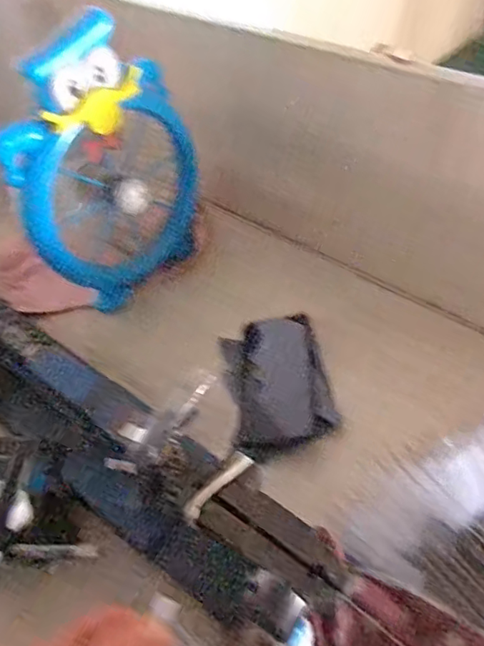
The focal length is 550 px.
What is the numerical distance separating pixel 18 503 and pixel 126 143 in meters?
0.39

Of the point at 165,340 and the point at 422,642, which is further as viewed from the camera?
the point at 165,340

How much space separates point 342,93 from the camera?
670 millimetres

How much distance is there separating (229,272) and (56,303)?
0.843 ft

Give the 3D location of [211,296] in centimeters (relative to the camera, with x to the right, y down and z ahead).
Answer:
(-4.1, -3.6, 72.8)

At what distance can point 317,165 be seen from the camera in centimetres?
71.4

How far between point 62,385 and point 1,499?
98 mm

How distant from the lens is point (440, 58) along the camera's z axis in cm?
244.7

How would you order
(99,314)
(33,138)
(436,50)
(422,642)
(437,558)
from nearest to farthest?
1. (422,642)
2. (437,558)
3. (33,138)
4. (99,314)
5. (436,50)

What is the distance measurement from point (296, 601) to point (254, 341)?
1.081ft

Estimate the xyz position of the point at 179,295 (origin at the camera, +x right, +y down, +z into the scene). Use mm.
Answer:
(-82, -36, 724)

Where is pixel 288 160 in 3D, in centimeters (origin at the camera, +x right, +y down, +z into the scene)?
(6.1, -21.3, 71.5)

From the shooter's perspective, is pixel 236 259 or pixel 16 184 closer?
pixel 16 184

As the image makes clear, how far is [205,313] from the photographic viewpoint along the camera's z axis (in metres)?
0.72

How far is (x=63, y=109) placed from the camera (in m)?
0.54

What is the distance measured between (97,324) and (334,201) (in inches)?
13.55

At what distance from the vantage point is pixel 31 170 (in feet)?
1.84

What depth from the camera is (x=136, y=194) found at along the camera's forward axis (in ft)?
2.04

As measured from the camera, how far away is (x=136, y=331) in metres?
0.70

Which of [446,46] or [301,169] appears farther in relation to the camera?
[446,46]

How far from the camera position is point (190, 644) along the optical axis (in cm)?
41.1

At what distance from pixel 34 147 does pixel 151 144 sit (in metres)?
0.14

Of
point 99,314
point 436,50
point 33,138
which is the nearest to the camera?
point 33,138
